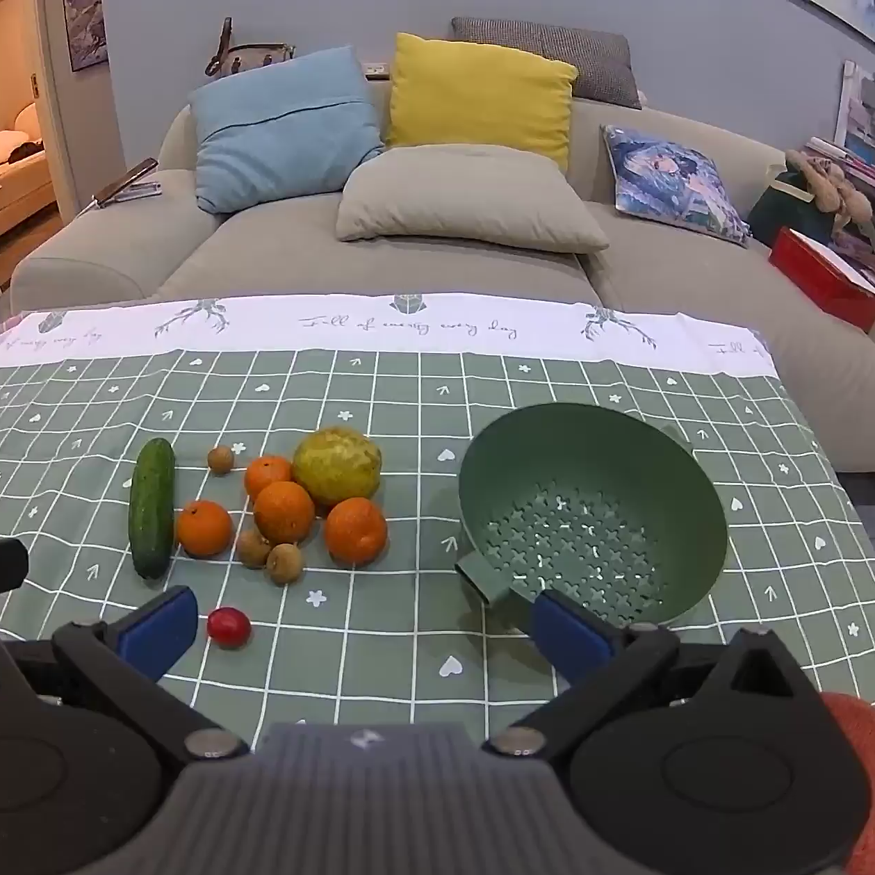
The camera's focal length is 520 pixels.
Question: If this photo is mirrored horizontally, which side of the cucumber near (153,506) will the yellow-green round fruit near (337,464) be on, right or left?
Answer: left

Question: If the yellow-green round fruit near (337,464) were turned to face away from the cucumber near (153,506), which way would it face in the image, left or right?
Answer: right

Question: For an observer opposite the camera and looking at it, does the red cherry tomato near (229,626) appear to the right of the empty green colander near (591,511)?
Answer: yes

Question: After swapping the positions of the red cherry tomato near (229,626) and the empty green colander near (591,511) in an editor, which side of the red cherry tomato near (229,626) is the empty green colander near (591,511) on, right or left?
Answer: left

